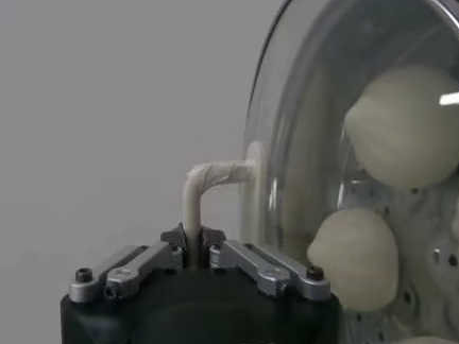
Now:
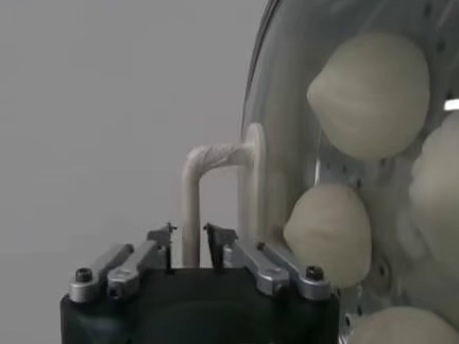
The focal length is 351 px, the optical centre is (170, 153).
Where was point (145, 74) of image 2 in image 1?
[170, 86]
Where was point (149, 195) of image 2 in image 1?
[166, 205]
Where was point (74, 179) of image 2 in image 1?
[94, 184]
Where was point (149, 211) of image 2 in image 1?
[165, 221]
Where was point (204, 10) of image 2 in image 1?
[232, 26]
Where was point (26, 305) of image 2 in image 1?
[37, 305]
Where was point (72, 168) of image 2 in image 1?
[93, 173]
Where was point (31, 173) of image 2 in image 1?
[52, 175]
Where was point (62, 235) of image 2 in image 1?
[78, 238]
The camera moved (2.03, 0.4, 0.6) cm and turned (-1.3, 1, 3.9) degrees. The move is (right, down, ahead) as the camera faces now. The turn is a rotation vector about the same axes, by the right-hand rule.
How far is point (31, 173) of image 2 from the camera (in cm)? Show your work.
Match in image 1: (52, 175)
Lens distortion: small
Corrected for the turn = (52, 175) rotated by (1.3, -1, -3.9) degrees = (47, 175)
Shift in x = 47 − 31 = 16 px
Pixels from centre = 47 − 170 = -123 px
Depth = (focal length × move right − pixels from centre × move ahead) ÷ shift = (351 × 2.03 − (-123) × 0.6) ÷ 16 = (712.53 − (-73.8)) ÷ 16 = 786.33 ÷ 16 = 49.1 cm
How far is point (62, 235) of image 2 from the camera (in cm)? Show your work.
Match in image 1: (78, 238)
Lens distortion: small
Corrected for the turn = (78, 238) rotated by (1.3, -1, -3.9) degrees = (78, 236)
Shift in x = 78 − 62 = 16 px
Pixels from centre = 78 − 170 = -92 px
Depth = (focal length × move right − pixels from centre × move ahead) ÷ shift = (351 × 2.03 − (-92) × 0.6) ÷ 16 = (712.53 − (-55.2)) ÷ 16 = 767.73 ÷ 16 = 48.0 cm
